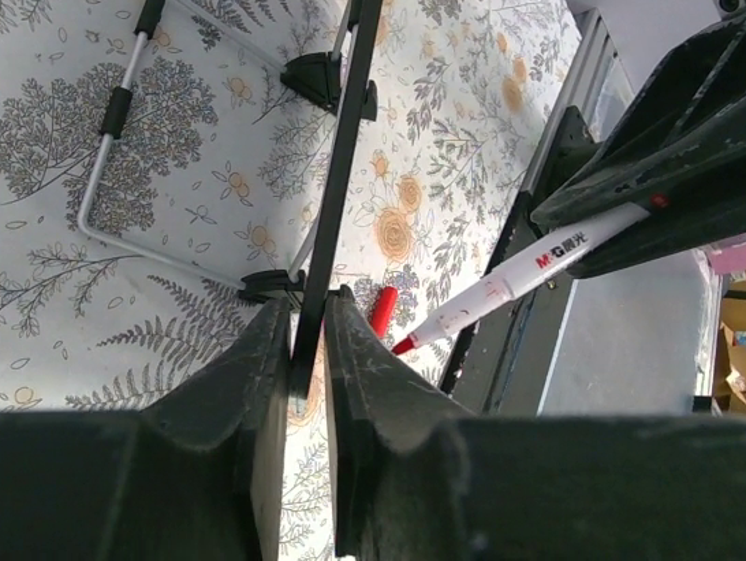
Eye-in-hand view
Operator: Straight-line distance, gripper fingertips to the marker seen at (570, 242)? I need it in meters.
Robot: 0.071 meters.
